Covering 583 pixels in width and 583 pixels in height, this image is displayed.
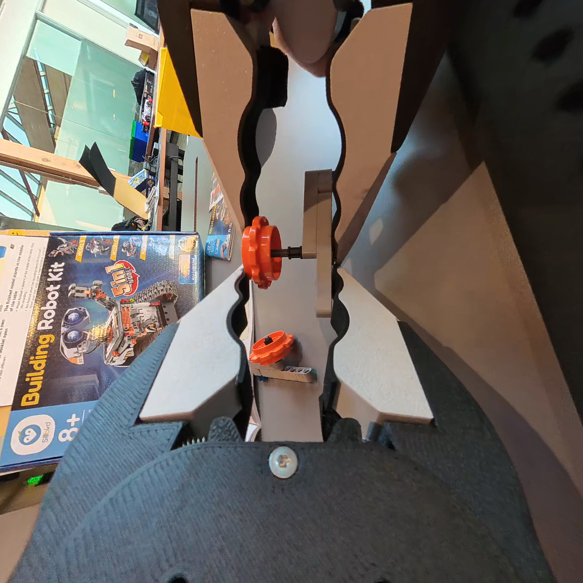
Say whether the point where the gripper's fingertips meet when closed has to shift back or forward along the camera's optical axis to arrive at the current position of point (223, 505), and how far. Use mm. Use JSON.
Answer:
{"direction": "back", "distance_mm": 108}

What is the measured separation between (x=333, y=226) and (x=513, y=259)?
0.076 meters

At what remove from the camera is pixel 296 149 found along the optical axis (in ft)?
0.773

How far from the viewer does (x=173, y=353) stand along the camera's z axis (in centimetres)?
8.0

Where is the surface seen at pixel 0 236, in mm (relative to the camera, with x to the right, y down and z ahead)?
(-502, -95, 423)

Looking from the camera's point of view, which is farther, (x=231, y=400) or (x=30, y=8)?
(x=30, y=8)

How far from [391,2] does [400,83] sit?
0.020 metres

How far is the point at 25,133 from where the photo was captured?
3.544 metres

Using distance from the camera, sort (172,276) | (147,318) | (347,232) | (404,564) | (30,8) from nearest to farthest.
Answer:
(404,564) < (347,232) < (147,318) < (172,276) < (30,8)

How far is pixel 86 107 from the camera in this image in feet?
13.463

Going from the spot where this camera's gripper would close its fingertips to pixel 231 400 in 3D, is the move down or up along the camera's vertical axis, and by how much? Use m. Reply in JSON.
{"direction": "down", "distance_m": 0.046}

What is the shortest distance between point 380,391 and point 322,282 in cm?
6.4

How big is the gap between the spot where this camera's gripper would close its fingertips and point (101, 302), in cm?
34.9

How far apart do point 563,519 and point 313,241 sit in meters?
0.136

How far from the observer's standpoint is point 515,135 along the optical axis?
0.084 m

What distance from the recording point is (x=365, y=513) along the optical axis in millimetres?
43

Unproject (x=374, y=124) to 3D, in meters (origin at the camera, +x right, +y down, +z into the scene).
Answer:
(0.032, -0.064, 0.094)

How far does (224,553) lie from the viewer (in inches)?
1.55

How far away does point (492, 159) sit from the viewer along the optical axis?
9.4 cm

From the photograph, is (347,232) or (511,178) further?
(347,232)

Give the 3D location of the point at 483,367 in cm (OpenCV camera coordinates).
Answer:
(7.9, 3.1, 10.1)

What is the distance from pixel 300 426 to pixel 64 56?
6864 millimetres

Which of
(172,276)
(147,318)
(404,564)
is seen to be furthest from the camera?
(172,276)

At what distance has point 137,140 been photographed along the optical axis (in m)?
2.278

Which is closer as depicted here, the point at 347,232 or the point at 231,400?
the point at 231,400

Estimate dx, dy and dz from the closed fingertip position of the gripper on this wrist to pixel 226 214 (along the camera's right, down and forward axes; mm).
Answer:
(-100, -104, 225)

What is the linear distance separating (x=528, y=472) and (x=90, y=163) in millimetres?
2050
